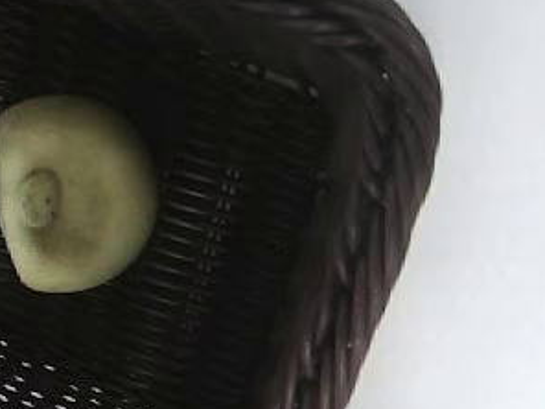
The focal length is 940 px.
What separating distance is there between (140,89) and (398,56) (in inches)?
5.62

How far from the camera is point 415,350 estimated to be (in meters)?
0.325

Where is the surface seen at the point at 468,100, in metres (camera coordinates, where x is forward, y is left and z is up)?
(0.320, -0.063, 0.033)

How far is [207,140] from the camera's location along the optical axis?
333 mm

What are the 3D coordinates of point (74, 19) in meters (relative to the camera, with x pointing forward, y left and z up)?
(0.340, 0.071, 0.067)

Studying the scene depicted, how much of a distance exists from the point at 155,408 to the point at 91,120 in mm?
109

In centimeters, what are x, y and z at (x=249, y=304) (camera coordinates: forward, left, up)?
(33.1, 0.8, -3.5)

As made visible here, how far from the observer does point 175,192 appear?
1.102 ft

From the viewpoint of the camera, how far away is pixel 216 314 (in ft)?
1.094

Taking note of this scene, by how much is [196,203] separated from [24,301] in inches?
3.06

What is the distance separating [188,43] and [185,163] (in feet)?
0.135

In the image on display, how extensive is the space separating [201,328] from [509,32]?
5.55 inches

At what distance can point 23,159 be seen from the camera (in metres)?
0.290

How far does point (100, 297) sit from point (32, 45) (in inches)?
3.79

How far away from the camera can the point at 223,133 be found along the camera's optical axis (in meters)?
0.332

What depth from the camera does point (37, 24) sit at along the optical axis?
0.343 m

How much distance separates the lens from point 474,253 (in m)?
0.321

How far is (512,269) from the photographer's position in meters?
0.319
